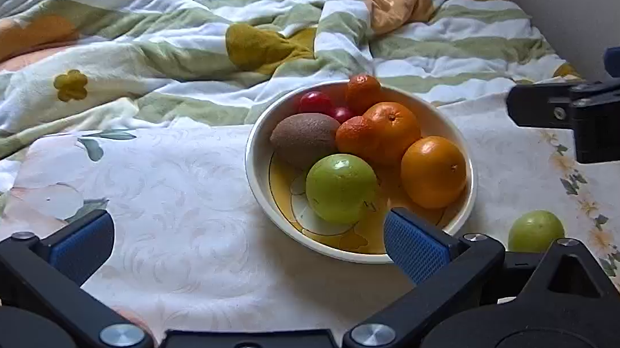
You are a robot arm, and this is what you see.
The green fruit located at x=341, y=185 width (inches)? Return JSON.

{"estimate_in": 2.1}

checking depth order, the green fruit located at x=341, y=185 or the flowered quilt located at x=192, y=25 nearer the camera? Return JSON.

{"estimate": "green fruit"}

I want to know how far the kiwi located at x=303, y=139 is from the camera. Answer in inches. Return JSON.

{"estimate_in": 13.7}

What is the distance between the green fruit located at x=341, y=185 and the flowered quilt located at x=192, y=25, measured point to point (inches)? Return JSON.

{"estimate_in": 24.0}

